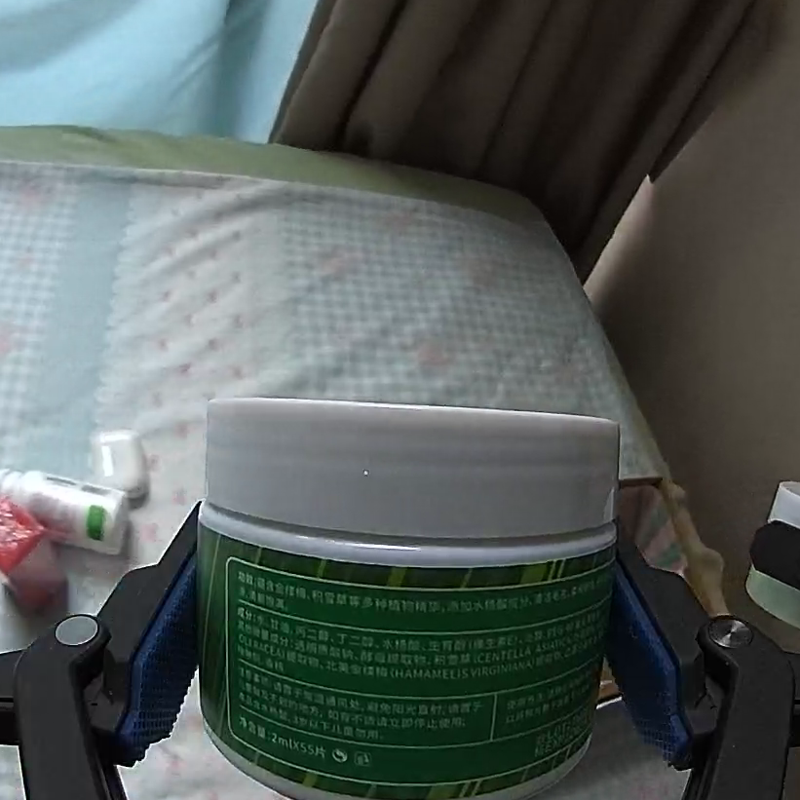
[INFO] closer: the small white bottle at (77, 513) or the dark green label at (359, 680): The dark green label
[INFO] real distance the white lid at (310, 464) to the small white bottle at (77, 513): 15 inches
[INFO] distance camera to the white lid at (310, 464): 3 inches
